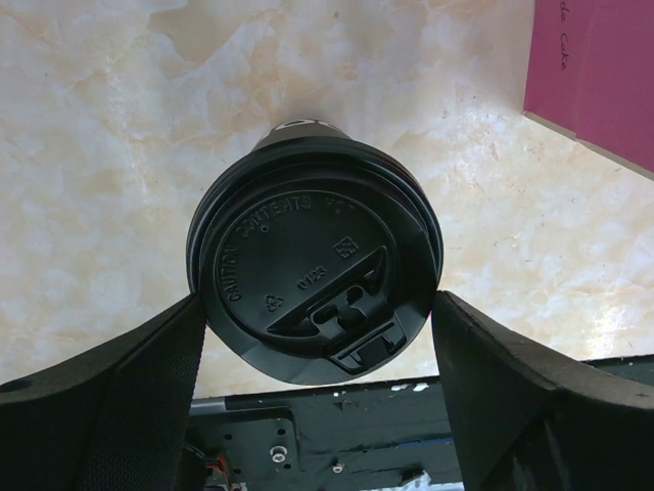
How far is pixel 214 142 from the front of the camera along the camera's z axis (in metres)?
0.239

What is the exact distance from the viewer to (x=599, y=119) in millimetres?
185

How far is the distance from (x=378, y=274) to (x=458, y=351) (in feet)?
0.103

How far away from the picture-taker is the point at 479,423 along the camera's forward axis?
104 millimetres

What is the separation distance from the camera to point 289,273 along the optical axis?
0.434ft

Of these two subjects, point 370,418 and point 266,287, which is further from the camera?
point 370,418

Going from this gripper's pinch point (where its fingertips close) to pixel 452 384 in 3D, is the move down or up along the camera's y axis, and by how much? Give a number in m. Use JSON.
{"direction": "down", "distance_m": 0.019}

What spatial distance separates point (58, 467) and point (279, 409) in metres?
0.285

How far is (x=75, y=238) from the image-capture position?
0.846 ft

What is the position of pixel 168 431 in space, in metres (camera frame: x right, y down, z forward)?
(-0.040, 0.046, 0.108)

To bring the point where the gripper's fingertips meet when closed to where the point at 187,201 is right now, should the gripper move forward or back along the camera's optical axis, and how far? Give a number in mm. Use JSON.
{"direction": "forward", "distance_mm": 103}

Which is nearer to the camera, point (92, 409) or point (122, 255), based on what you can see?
point (92, 409)

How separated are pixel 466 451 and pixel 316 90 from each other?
18.2 centimetres

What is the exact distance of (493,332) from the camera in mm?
105

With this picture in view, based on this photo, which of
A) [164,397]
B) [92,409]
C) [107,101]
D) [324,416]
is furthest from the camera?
[324,416]

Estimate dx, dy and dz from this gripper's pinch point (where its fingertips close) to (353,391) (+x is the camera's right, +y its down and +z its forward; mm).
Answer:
(22, 90, 183)

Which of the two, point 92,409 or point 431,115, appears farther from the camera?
point 431,115

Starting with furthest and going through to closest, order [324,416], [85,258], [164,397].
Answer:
[324,416], [85,258], [164,397]

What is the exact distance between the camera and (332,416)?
13.43 inches

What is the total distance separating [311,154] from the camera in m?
0.123

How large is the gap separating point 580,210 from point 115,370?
280 millimetres

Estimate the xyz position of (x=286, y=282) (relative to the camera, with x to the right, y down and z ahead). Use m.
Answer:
(-0.012, 0.011, 0.134)

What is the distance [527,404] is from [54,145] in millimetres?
252

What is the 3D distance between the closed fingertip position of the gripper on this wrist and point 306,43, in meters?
0.139

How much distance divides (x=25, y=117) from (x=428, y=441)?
1.170 ft

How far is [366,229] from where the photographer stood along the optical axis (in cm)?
12.7

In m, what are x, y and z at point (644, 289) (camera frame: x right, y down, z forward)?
(0.220, 0.031, 0.308)
